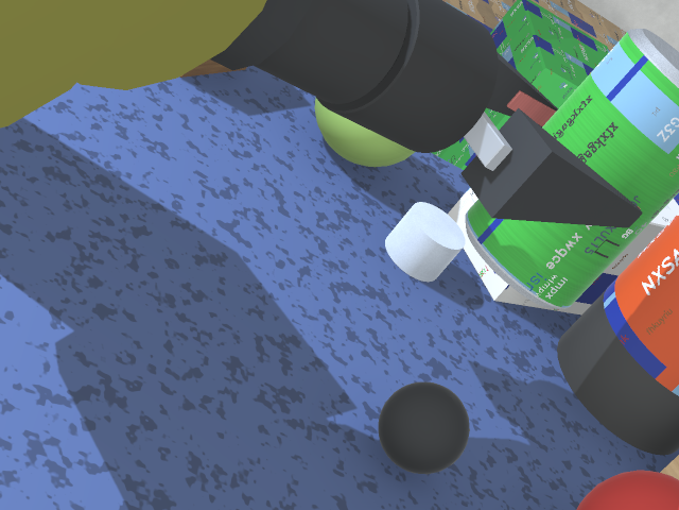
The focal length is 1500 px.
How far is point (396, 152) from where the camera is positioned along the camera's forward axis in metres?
0.801

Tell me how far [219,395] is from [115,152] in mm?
146

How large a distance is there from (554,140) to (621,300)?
0.657 feet

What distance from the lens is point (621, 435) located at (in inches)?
30.79

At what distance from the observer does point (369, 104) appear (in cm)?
56.6

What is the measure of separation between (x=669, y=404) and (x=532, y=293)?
13.7 cm

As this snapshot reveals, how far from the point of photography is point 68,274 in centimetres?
61.7

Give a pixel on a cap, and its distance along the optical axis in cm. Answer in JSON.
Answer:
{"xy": [424, 241], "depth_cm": 76.6}

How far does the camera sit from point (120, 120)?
0.723 m

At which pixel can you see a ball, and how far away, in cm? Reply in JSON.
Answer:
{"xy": [423, 427], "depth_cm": 62.9}

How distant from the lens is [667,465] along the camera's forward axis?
77.1cm

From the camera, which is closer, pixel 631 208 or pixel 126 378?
pixel 126 378

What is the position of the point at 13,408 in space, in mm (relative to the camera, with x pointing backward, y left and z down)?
(-544, 118, 55)

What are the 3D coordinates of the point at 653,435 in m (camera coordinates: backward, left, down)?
(-0.781, -0.164, 0.094)

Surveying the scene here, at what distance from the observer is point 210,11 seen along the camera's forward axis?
0.493 m

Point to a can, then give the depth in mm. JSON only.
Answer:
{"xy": [628, 143], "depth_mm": 647}

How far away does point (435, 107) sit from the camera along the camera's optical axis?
1.892 feet

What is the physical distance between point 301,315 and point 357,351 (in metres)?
0.031
